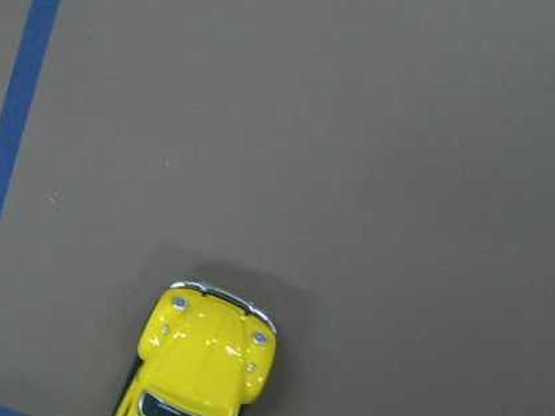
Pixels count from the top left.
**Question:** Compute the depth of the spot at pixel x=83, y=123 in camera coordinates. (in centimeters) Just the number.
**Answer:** 23.2

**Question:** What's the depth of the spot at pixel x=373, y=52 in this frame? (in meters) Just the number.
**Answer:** 0.234

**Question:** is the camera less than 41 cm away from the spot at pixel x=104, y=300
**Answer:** Yes.

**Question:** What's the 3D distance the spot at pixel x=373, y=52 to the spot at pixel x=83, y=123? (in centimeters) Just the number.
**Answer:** 11.2

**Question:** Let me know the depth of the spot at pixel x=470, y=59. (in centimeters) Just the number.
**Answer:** 23.5

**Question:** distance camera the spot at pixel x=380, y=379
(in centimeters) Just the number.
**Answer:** 24.6

